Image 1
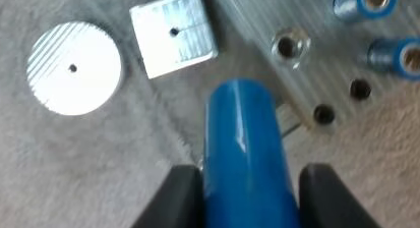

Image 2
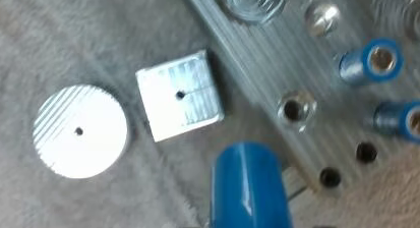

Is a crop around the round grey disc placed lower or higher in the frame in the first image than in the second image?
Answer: Higher
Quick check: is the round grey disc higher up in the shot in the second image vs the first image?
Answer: No
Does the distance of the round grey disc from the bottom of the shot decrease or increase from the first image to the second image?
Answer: Decrease
